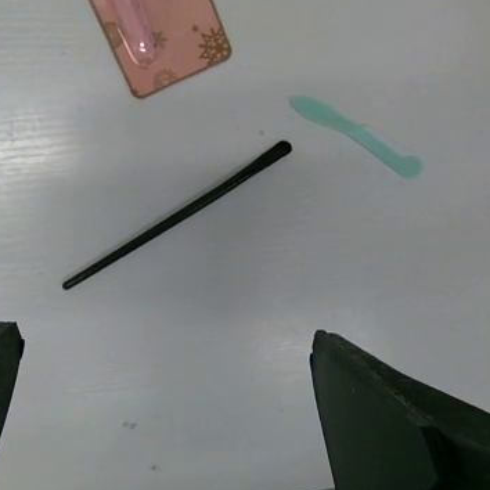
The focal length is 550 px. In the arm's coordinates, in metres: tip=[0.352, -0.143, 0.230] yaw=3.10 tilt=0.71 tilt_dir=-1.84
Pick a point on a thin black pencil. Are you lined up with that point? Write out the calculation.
Thin black pencil: at (281, 150)
Going straight down, the gripper lands at: (115, 241)
Gap right in the picture ≈ 0.111 m
Gap up in the picture ≈ 0.061 m
Picture right, in the arm's axes = (cos(yaw), sin(yaw)) = (cos(3.10), sin(3.10)) = (-0.999, 0.042)
Picture up, in the arm's axes = (-sin(yaw), cos(yaw)) = (-0.042, -0.999)
Move = gap right × picture right + gap up × picture up = 0.111 × (-0.999, 0.042) + 0.061 × (-0.042, -0.999) = (-0.113, -0.056) m
Target = tip + move = (0.352, -0.143) + (-0.113, -0.056) = (0.239, -0.199) m
Length of the move = √((-0.113)² + (-0.056)²) = 0.126 m
Lined up (within 0.02 m)? 0.126 ≥ 0.02, so no
